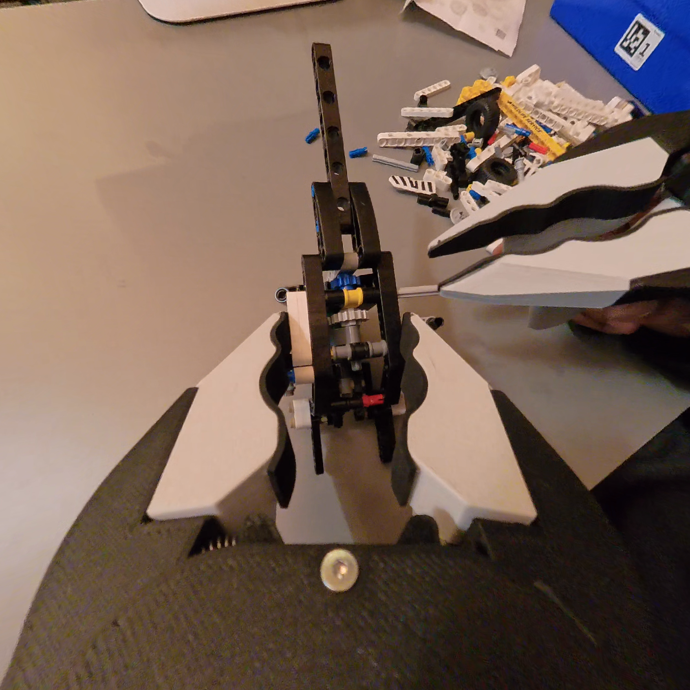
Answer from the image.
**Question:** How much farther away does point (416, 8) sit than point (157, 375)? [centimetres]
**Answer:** 20.6 centimetres

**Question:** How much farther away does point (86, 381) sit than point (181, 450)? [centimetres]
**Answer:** 10.3 centimetres

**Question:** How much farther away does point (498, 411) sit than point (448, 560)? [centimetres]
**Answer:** 3.5 centimetres

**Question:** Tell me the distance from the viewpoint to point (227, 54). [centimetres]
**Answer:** 31.2 centimetres

